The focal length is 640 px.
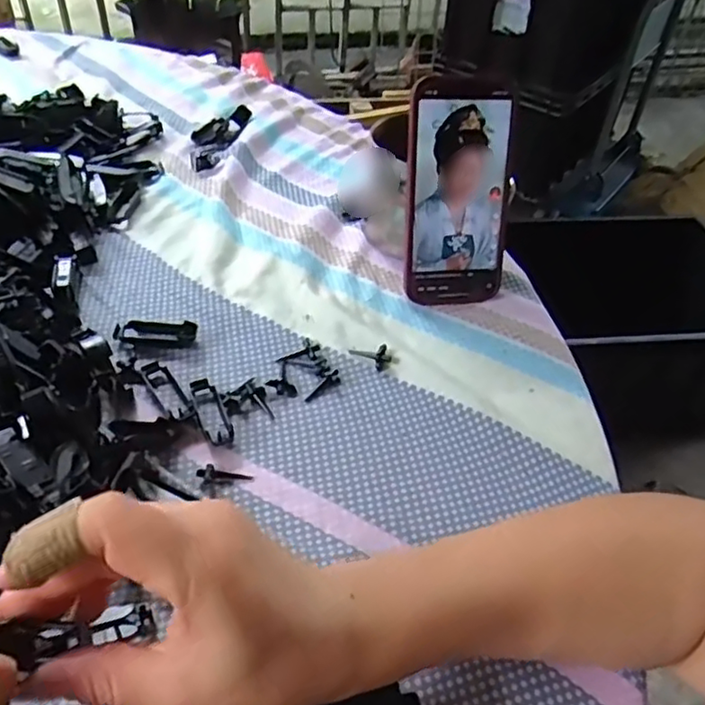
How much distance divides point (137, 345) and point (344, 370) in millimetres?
145

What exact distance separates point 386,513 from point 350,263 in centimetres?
23.0

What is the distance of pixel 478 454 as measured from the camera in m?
0.399

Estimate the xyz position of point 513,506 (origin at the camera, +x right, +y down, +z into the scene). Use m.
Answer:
(0.094, 0.090, 0.377)

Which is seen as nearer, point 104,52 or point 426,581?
point 426,581

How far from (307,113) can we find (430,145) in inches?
11.53

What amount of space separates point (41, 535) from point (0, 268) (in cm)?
32.7

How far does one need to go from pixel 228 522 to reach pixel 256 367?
0.225 metres

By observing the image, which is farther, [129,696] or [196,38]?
[196,38]

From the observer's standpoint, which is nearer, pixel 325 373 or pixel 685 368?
pixel 325 373

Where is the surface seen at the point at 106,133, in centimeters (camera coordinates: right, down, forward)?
(-23.1, -20.6, 60.6)

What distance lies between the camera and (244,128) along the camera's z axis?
0.662 metres

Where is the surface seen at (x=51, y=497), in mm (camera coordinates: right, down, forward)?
(-147, 71, 315)

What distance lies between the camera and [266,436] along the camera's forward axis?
39.8 cm

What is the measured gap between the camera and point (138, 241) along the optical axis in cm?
52.6

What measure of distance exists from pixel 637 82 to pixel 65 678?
2355mm

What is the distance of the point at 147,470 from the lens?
1.183 ft

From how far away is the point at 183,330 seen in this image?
0.446 m

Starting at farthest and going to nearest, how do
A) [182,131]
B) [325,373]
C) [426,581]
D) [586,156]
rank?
1. [586,156]
2. [182,131]
3. [325,373]
4. [426,581]

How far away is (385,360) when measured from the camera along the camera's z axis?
0.442m

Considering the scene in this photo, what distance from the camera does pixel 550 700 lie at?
30.3cm

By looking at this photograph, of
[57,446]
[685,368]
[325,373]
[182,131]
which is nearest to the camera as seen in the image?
[57,446]

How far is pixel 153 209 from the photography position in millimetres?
562
